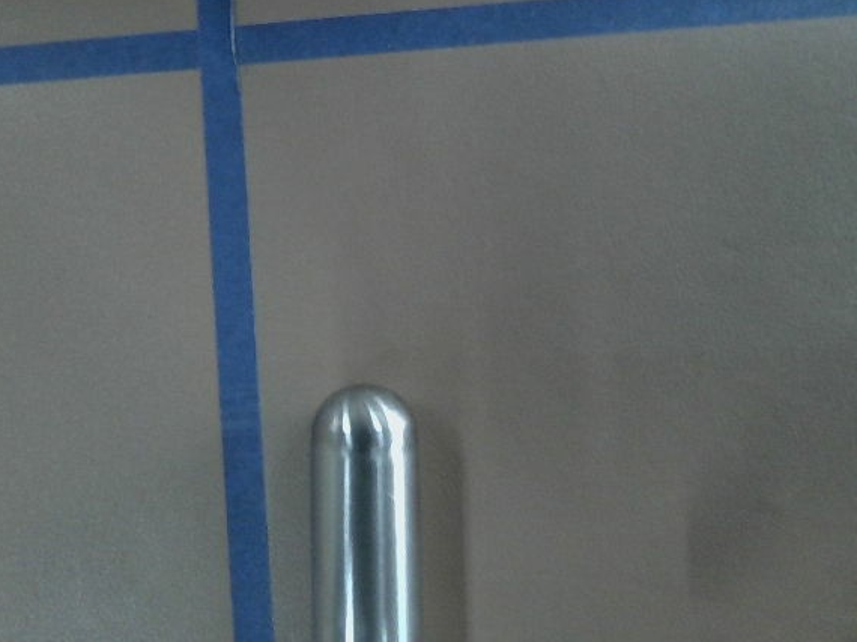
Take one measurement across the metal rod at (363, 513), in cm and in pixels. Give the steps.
True span ≈ 2.4 cm
Endpoints: (313, 513), (415, 513)
Span in the image = 415 − 313 = 102 px
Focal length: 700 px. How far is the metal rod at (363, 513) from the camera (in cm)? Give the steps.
Depth = focal length × true span / span in the image = 700 × 2.4 / 102 = 16.5 cm
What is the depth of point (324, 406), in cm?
16.6
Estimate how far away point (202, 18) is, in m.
0.171
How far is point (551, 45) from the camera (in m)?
0.167
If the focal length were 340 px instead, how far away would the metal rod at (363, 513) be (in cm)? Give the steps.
Depth = focal length × true span / span in the image = 340 × 2.4 / 102 = 8.0 cm
